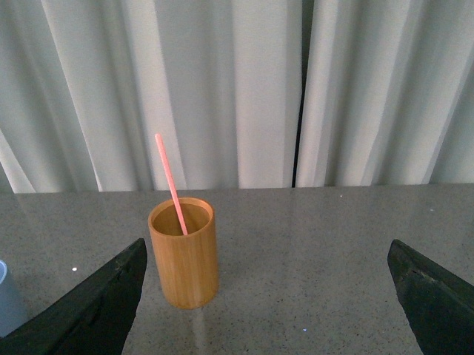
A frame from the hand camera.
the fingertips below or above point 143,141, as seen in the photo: Below.
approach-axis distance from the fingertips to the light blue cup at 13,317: 13.8 cm.
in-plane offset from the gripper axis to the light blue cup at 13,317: 26.9 cm left / 23.9 cm down.
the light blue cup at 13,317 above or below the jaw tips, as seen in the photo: Below.
